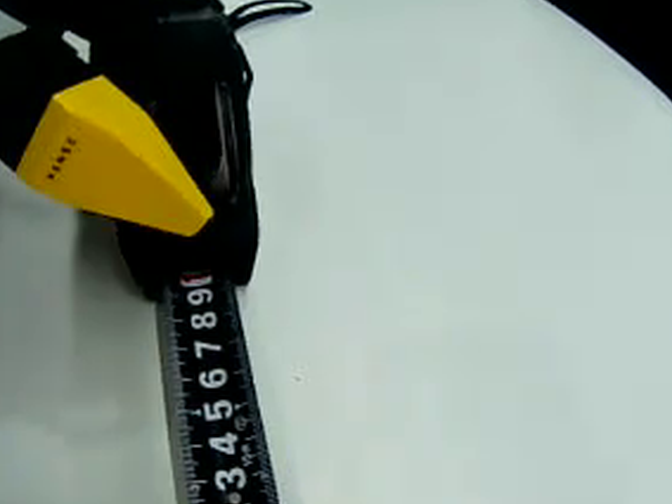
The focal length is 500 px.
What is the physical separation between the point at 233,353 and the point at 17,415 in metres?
0.075

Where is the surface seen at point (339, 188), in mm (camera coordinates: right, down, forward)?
(2, -27, 208)

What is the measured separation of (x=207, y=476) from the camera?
0.370 feet

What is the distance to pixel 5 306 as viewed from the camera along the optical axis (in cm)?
15.4

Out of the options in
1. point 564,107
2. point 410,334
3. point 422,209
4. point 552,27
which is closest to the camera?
point 410,334

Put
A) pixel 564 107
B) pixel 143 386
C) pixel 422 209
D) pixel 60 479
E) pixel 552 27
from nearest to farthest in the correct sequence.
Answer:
pixel 60 479 < pixel 143 386 < pixel 422 209 < pixel 564 107 < pixel 552 27

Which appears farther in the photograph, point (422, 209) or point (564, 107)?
point (564, 107)

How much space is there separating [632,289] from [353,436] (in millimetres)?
146

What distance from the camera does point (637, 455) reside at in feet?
0.485

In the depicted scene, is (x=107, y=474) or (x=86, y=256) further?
(x=86, y=256)

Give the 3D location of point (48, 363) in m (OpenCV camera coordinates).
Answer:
(-0.094, 0.035, 0.143)

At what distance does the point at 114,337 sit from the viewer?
0.500ft

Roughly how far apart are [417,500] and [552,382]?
6.6 cm

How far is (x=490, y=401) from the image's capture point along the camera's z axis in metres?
0.155

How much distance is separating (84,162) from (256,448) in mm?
84

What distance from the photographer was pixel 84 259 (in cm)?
17.2

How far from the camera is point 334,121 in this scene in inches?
9.42

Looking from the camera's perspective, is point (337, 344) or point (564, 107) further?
point (564, 107)

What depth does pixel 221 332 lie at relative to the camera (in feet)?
0.462

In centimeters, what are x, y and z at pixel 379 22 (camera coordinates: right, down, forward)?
(3.6, -15.9, 32.4)

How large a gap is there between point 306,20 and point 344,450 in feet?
0.914

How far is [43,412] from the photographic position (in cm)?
13.2

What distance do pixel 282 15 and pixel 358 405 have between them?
0.273m
